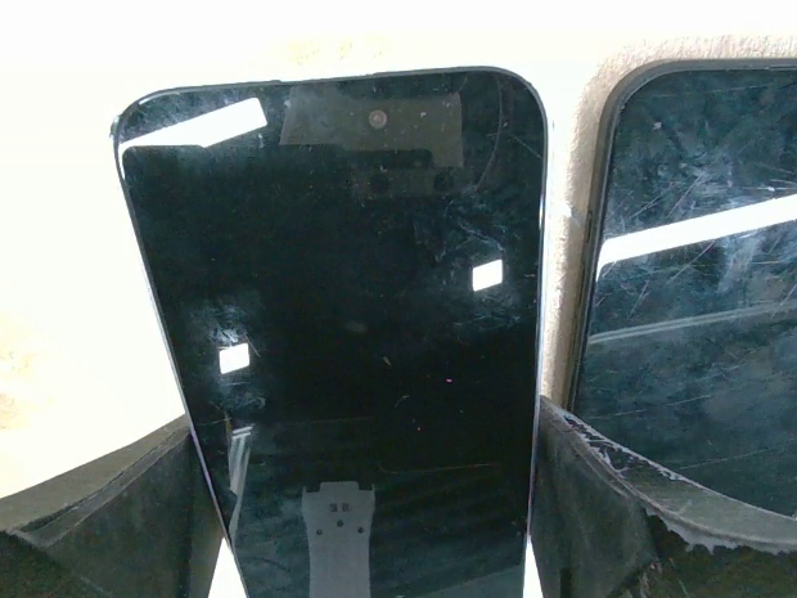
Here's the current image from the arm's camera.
[request] How far would the fingers have to move in a straight line to touch the phone at x=336, y=196? No need to be exact. Answer in a sentence.
[reply] Distance from the claw tips to the phone at x=336, y=196 is estimated at 0.07 m.
